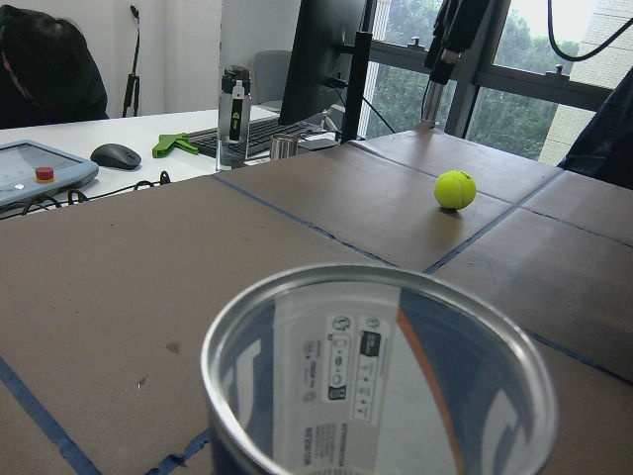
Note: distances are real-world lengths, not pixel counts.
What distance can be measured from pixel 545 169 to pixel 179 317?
1006mm

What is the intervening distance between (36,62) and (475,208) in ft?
3.816

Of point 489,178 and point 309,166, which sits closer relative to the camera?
point 309,166

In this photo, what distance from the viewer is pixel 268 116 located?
1572mm

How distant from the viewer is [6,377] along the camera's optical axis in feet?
1.122

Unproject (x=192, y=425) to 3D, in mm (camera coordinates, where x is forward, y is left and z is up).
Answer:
(329, 89, -132)

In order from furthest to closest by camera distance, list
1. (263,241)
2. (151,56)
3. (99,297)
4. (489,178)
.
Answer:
(151,56) → (489,178) → (263,241) → (99,297)

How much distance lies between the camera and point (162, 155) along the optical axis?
1098 millimetres

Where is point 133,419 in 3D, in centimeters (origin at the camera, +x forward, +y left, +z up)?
(32.6, 13.1, -12.7)

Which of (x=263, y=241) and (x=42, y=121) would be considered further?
(x=42, y=121)

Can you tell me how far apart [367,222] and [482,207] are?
0.834 feet

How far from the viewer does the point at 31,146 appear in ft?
3.143

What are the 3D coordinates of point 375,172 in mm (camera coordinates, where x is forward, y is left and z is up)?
(906, -115, 133)

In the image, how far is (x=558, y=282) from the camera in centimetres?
60.5

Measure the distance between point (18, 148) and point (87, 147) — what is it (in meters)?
0.157

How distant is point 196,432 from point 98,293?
0.196 m

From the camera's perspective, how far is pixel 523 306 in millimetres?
540

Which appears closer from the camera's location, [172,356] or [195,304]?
[172,356]

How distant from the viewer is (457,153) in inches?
44.30

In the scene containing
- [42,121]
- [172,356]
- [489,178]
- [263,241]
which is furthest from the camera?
[42,121]

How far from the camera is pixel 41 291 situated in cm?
43.6

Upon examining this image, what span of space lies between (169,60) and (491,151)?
185.0cm

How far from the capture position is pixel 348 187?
81.0 cm
